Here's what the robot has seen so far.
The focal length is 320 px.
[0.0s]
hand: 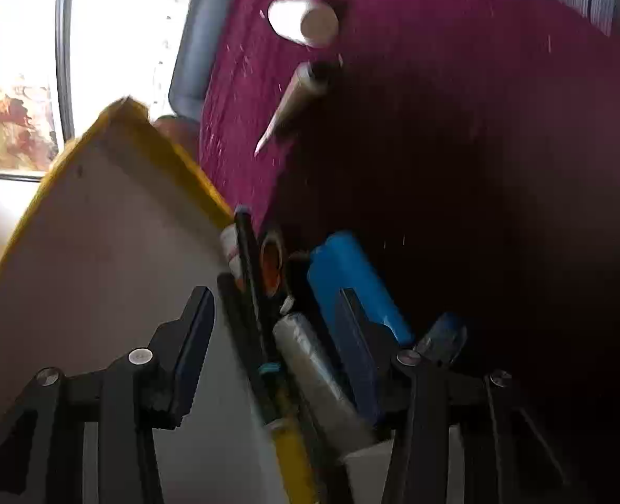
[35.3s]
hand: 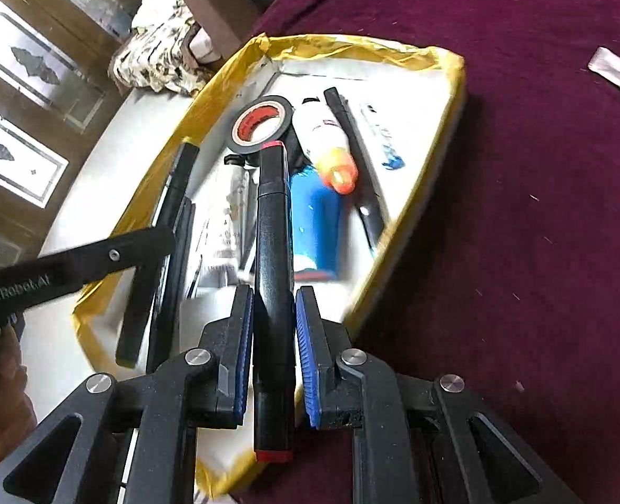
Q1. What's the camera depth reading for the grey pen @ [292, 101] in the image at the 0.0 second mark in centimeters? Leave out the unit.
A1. 20.5

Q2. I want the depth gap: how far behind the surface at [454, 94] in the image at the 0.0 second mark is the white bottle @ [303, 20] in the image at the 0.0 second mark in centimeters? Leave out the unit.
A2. 6.4

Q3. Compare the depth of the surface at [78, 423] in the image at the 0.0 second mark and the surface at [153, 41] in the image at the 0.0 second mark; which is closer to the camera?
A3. surface at [78, 423] in the image at the 0.0 second mark

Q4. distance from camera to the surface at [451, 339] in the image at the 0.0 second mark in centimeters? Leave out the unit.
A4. 9.9

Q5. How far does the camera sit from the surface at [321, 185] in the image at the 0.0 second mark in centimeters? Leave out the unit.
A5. 19.9

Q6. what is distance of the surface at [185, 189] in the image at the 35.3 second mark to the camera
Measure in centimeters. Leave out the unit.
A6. 18.8

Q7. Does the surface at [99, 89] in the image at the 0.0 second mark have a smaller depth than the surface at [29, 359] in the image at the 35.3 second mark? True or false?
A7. true

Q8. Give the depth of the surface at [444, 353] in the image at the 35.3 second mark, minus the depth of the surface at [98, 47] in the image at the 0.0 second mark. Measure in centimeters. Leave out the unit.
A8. -106.8

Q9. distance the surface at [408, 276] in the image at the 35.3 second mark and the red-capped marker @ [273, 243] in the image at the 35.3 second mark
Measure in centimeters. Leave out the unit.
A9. 7.7

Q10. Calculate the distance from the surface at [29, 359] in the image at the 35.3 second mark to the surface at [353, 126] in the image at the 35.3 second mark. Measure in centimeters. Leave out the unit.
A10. 273.5

